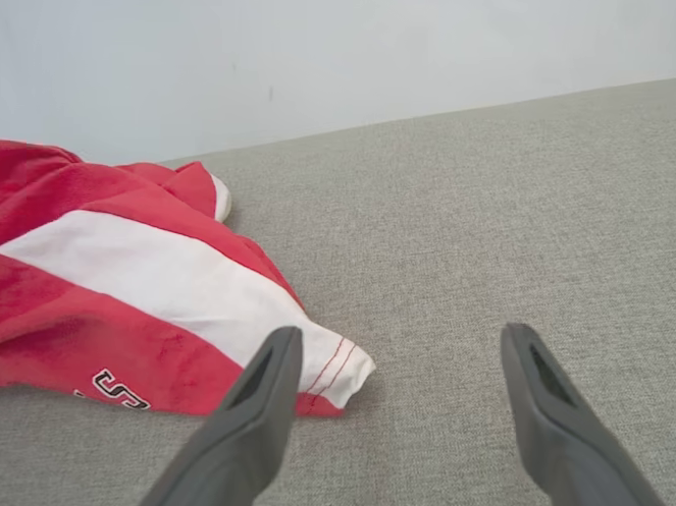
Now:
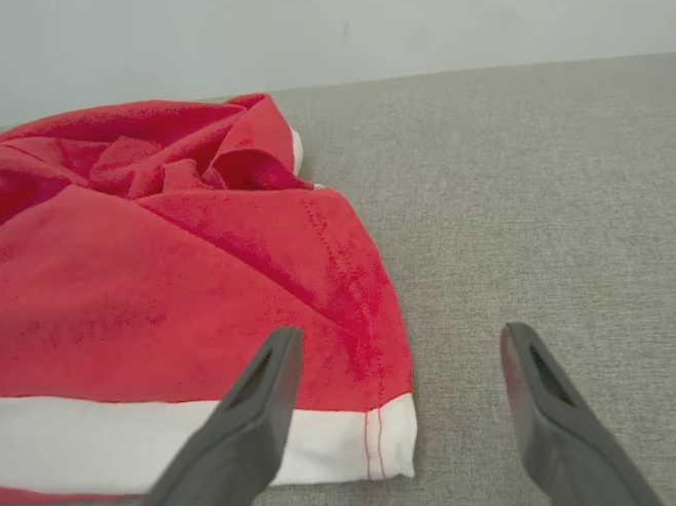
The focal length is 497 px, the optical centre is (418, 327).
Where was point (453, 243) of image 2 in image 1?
[360, 277]
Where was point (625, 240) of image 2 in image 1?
[514, 260]
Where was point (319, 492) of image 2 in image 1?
out of view
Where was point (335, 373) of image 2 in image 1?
hidden
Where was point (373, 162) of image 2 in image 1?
[289, 211]
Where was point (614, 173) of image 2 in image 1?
[506, 203]
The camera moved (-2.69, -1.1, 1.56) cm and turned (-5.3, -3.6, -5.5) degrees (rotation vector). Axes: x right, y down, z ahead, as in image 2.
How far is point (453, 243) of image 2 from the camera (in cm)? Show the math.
In image 1: (360, 277)
Lens distortion: small
Corrected for the turn = (360, 277) rotated by (5.3, 3.6, 5.5) degrees = (398, 227)
Disparity in x = 398 - 453 = -55 px
Pixels from centre = 398 - 418 = -20 px
Depth = (focal length · move right - pixels from centre · move ahead) / disparity = (497 · (-2.69) - (-20) · 1.56) / (-55) = (-1336.93 - (-31.2)) / (-55) = -1305.73 / (-55) = 23.7 cm
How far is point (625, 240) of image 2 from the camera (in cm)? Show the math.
In image 1: (514, 260)
Lens distortion: small
Corrected for the turn = (514, 260) rotated by (5.3, 3.6, 5.5) degrees = (557, 223)
Disparity in x = 557 - 625 = -68 px
Pixels from centre = 557 - 418 = 139 px
Depth = (focal length · move right - pixels from centre · move ahead) / disparity = (497 · (-2.69) - 139 · 1.56) / (-68) = (-1336.93 - 216.84) / (-68) = -1553.77 / (-68) = 22.8 cm
